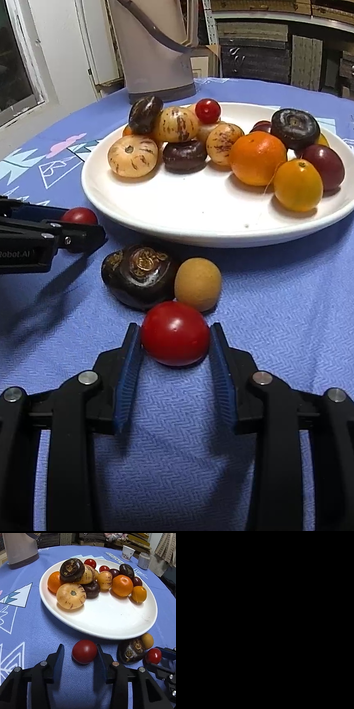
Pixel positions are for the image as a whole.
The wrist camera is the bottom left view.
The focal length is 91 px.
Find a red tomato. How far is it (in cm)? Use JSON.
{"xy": [85, 651], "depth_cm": 10.0}
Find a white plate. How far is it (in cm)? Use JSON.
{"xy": [109, 617], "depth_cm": 15.1}
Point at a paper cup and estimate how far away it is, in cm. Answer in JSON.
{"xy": [127, 552], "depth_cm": 32.4}
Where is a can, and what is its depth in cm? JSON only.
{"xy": [144, 560], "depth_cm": 29.8}
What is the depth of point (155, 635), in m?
0.14
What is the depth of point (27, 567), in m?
0.27
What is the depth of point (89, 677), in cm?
10.7
